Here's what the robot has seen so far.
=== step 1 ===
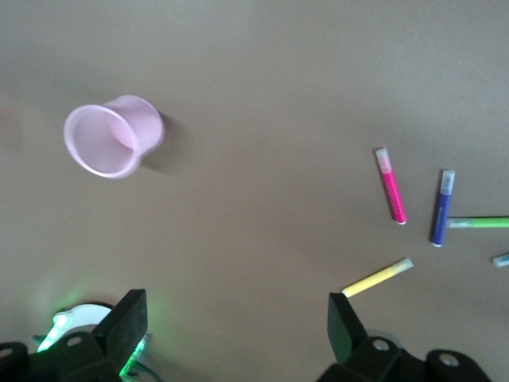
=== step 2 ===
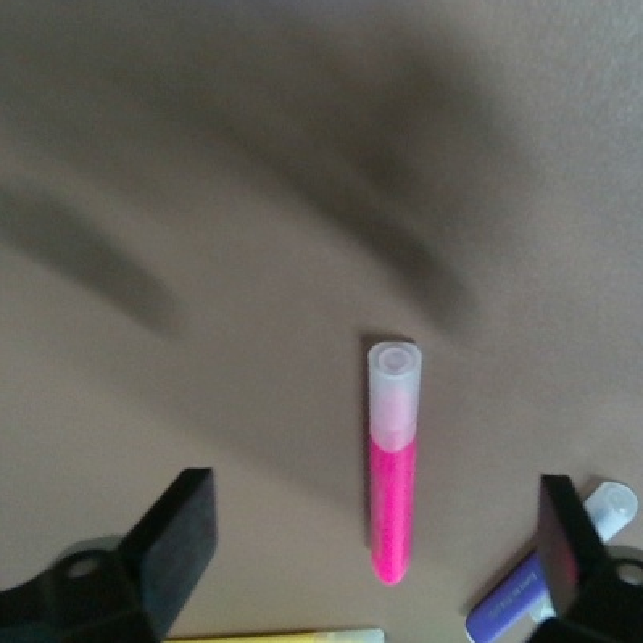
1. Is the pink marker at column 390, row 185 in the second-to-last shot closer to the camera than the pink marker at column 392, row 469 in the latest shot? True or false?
False.
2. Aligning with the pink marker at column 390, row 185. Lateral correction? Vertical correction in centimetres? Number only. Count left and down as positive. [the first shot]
-21.0, -5.0
